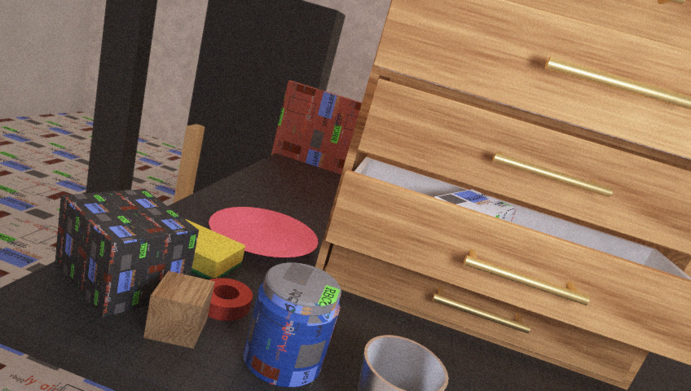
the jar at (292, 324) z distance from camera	45cm
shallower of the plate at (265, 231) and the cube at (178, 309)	The cube
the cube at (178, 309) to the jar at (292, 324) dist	13cm
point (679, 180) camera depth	52cm
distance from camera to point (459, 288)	65cm
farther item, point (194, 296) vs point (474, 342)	Point (474, 342)
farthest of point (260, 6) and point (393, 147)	Point (260, 6)
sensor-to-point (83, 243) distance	51cm
